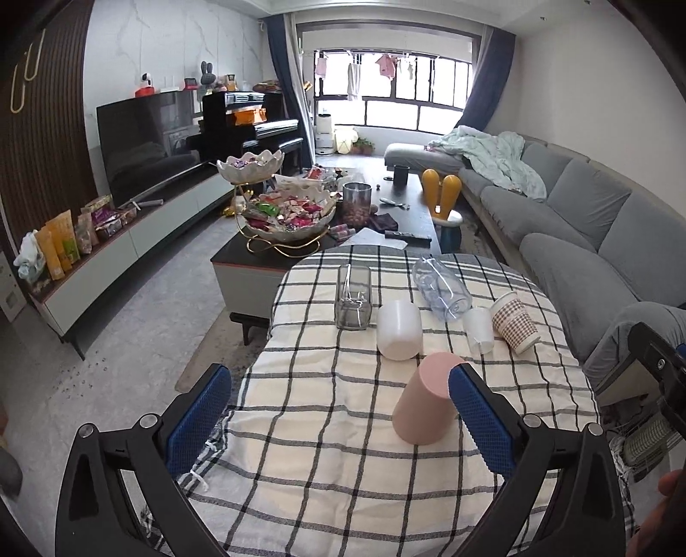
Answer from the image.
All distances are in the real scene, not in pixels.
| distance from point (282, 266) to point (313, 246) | 126mm |
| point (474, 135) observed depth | 2182mm |
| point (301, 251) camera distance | 752mm |
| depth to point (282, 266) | 711mm |
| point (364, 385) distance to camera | 336mm |
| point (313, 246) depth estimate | 784mm |
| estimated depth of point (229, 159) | 676mm |
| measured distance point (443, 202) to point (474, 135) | 1692mm |
